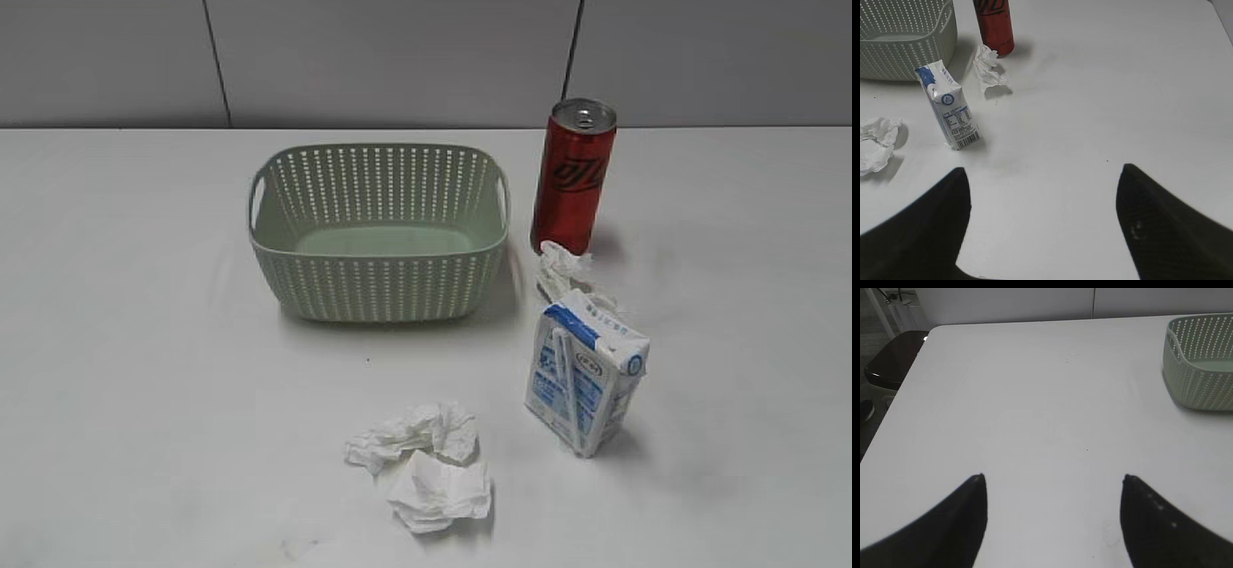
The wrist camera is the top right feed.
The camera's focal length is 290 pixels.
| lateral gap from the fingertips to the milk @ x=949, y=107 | Left 11.2 centimetres. |
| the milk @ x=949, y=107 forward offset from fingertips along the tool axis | 23.2 centimetres. |
